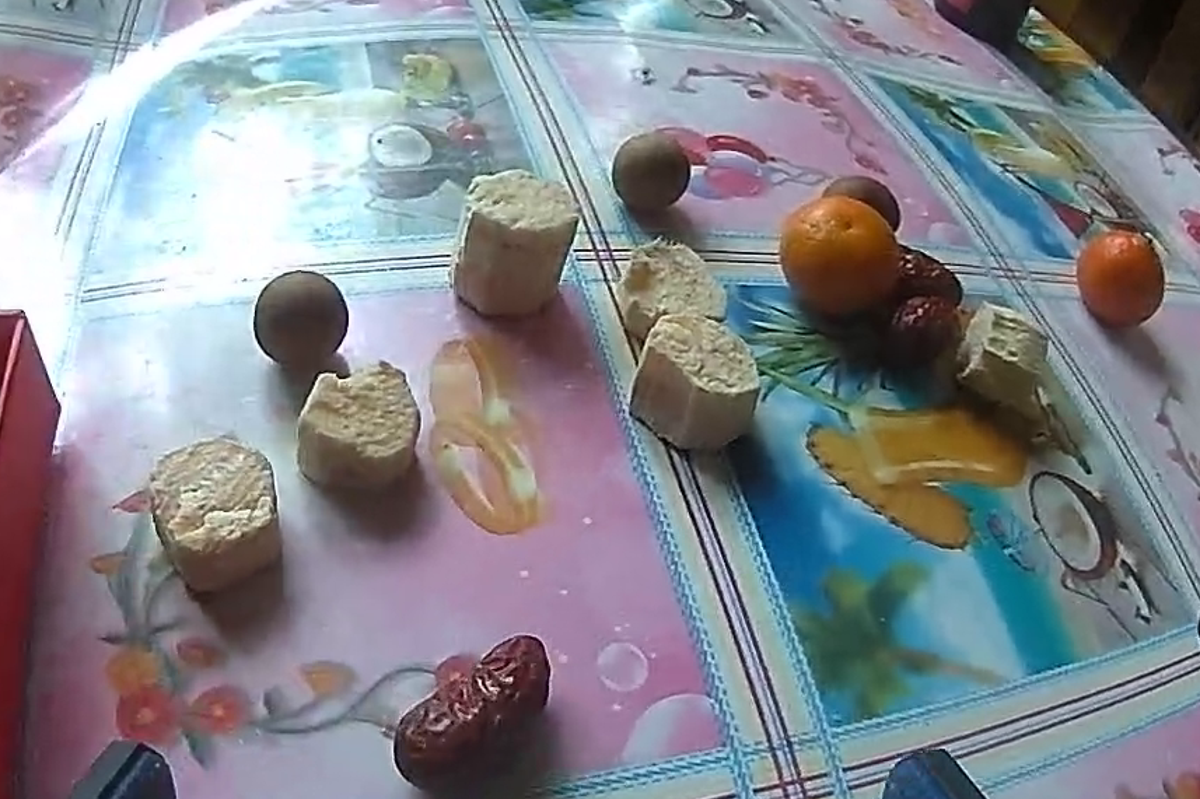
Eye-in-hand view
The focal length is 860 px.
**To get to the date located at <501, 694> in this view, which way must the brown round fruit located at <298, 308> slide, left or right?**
Right.

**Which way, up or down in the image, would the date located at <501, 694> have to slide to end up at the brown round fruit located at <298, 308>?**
Up.

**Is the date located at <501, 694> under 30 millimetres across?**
Yes.

